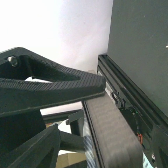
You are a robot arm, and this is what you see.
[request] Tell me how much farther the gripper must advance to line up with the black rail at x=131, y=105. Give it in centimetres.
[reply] ~21.1 centimetres
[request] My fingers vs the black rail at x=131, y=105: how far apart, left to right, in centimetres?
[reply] 6.5 centimetres to the right
